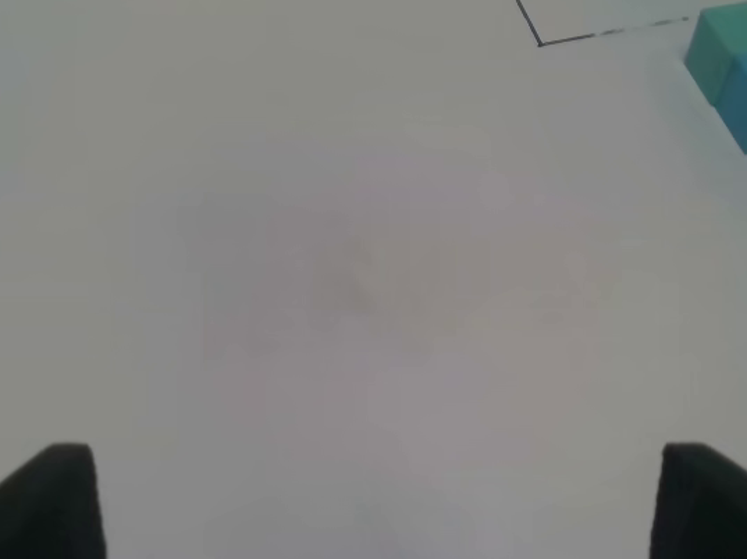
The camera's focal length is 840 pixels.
**Question:** how far from the teal-green cube are the gripper tips right now
I need it in mm. Use a full sentence.
**Answer:** Measured at the fingertips, my distance to the teal-green cube is 441 mm.

